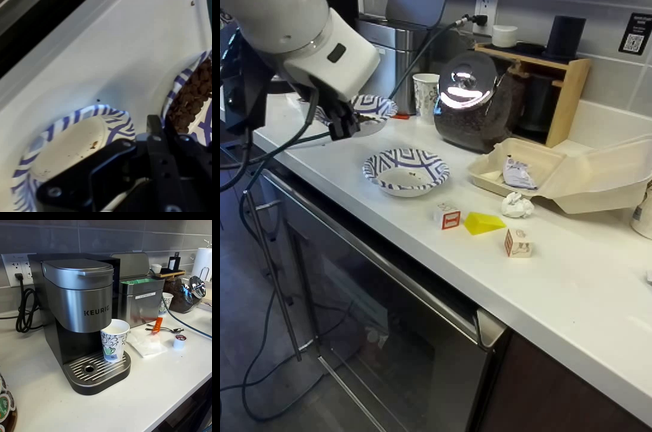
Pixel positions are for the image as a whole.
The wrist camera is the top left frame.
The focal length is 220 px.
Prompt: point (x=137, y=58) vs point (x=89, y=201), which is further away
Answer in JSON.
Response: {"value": "point (x=137, y=58)"}

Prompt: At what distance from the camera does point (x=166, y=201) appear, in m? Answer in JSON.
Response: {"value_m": 0.071}

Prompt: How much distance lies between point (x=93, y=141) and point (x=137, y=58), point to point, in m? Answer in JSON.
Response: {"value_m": 0.120}

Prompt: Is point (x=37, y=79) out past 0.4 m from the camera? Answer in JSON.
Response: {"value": false}

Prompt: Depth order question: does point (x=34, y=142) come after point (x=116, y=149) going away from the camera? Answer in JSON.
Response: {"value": true}

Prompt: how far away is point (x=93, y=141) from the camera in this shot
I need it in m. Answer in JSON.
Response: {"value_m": 0.284}

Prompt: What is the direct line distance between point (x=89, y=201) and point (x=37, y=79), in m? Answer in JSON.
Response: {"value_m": 0.135}

